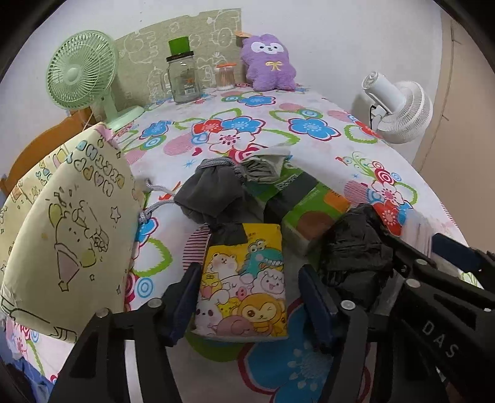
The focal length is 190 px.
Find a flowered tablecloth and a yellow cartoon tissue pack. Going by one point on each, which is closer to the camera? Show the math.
Flowered tablecloth: pixel (217, 130), depth ≈ 26.9 cm
Yellow cartoon tissue pack: pixel (244, 279), depth ≈ 9.9 cm
Compare the depths: 9.9 < 26.9
Closer: yellow cartoon tissue pack
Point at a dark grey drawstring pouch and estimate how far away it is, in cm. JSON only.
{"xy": [213, 192], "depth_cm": 13.6}
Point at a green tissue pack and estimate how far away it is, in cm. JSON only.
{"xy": [305, 201], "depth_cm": 13.4}
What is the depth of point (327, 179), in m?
0.182
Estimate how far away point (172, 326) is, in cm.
6.5
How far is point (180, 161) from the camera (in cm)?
22.4
